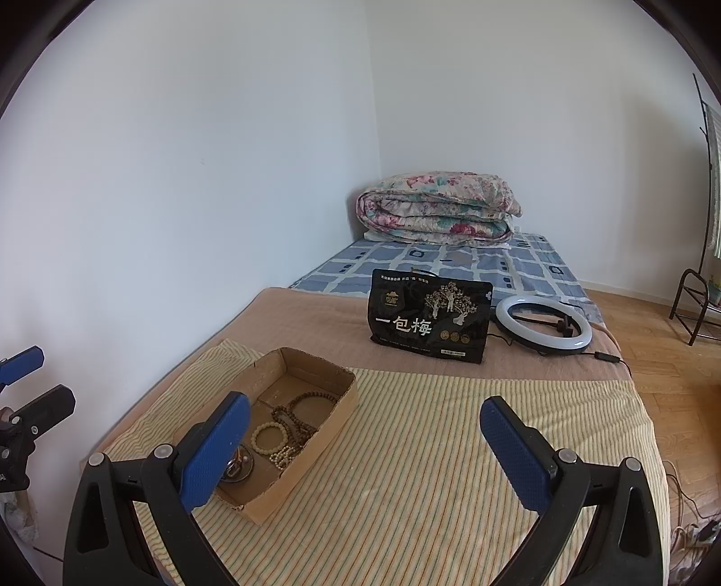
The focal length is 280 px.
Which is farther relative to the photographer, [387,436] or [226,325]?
[226,325]

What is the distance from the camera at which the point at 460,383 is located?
43.8cm

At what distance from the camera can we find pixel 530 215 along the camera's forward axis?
1345 millimetres

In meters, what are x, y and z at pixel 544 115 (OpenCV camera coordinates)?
(1.024, -1.110, 1.004)

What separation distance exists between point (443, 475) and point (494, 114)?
5.526 ft

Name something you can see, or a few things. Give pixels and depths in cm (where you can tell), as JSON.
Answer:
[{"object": "dark brown bead necklace", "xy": [300, 415]}, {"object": "open cardboard box", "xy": [334, 417], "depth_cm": 34.8}, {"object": "white ring light", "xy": [543, 329]}, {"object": "small white pearl strand", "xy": [283, 455]}, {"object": "black snack bag", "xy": [428, 322], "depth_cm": 50.7}, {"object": "cream bead bracelet", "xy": [268, 436]}]

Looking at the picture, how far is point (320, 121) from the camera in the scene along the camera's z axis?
0.908 m

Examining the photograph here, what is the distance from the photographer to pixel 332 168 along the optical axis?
3.473ft

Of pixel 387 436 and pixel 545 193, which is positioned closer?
pixel 387 436

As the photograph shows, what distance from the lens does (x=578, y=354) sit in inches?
17.73

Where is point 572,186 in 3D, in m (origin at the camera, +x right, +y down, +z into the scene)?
(1.218, -0.732, 1.141)

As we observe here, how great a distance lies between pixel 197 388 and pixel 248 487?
25.6 cm

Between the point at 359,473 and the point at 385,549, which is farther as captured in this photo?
the point at 359,473

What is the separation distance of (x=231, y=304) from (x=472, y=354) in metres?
0.607

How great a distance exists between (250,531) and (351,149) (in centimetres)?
140.7

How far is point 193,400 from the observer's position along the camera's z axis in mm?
438

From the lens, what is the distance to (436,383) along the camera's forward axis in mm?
445

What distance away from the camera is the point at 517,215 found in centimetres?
102.1
